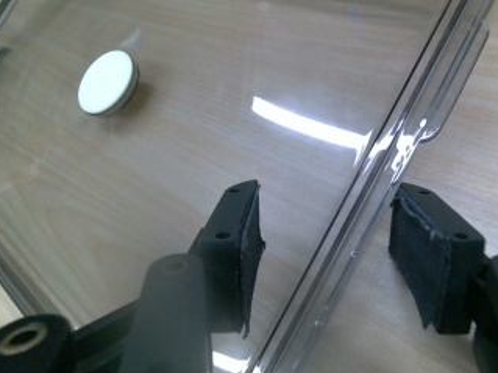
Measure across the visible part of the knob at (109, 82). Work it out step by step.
Actual size ~ 3.6 cm
Endpoints: (82, 110), (133, 59)
Size in pixels = sqrt((133 - 82)**2 + (110 - 59)**2) = 72 px
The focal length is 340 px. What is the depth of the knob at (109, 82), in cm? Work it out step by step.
Depth = focal length * actual size / size in pixels = 340 * 3.6 / 72 = 17.0 cm
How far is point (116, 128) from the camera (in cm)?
17.5
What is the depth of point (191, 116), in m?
0.161
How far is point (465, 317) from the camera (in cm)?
7.2
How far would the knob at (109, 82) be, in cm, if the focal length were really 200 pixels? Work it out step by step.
Depth = focal length * actual size / size in pixels = 200 * 3.6 / 72 = 10.0 cm
